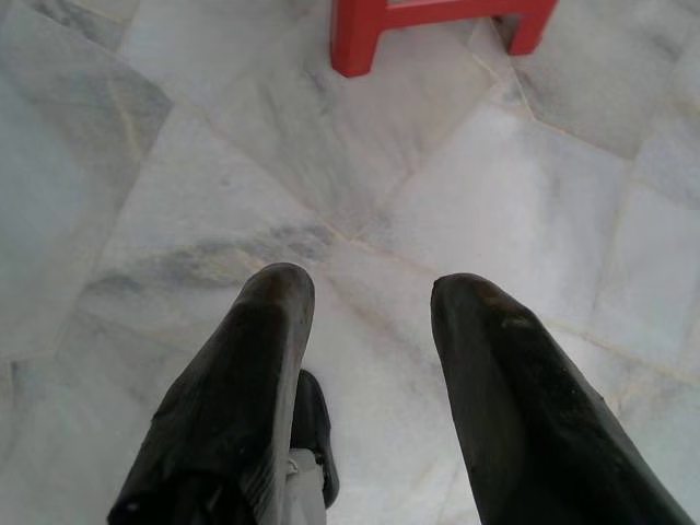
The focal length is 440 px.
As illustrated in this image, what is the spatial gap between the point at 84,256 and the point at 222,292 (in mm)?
221

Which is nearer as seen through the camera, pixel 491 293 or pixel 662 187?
pixel 491 293

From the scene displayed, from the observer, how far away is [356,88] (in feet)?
2.317

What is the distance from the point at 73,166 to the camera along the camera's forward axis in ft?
2.275

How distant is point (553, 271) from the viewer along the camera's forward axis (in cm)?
68.2

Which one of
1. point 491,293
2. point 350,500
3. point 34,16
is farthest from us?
point 34,16

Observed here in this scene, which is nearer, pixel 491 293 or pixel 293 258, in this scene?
pixel 491 293

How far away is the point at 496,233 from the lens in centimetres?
68.5

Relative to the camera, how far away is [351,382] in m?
0.657

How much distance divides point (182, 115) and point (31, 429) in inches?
20.60

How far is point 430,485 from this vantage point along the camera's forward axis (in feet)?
2.113

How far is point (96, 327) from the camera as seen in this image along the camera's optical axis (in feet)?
2.188

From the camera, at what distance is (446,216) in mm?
685

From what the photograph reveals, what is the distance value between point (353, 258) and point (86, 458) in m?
0.491

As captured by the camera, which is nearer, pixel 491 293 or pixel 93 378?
pixel 491 293

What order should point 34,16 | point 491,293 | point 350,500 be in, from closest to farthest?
point 491,293
point 350,500
point 34,16

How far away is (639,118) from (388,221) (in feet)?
1.463

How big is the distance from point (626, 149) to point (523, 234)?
0.225 m

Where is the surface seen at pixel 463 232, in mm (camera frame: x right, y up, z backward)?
(177, 43, -683)

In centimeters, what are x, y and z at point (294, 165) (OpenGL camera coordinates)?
(-8.3, 14.7, -69.1)

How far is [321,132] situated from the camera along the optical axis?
2.289ft

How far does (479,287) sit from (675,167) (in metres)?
0.809

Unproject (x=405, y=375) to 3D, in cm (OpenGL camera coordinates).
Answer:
(8.5, -17.1, -65.8)
